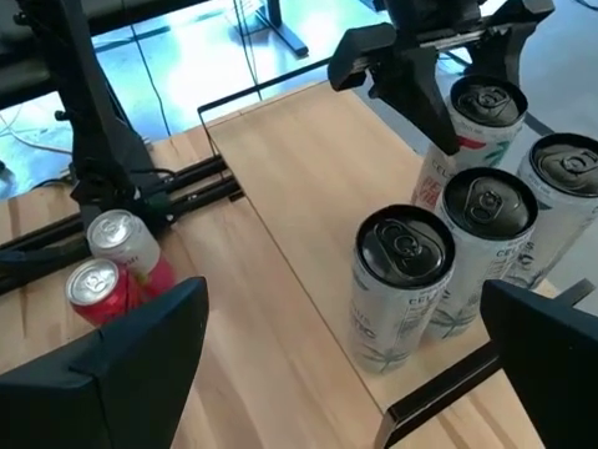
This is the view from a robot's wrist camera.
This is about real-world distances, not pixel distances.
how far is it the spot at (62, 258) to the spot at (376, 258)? 53.0 cm.
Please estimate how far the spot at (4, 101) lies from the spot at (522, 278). 92.2 cm.
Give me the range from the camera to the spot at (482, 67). 31.4 cm.
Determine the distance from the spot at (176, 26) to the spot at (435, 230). 292.5 cm.
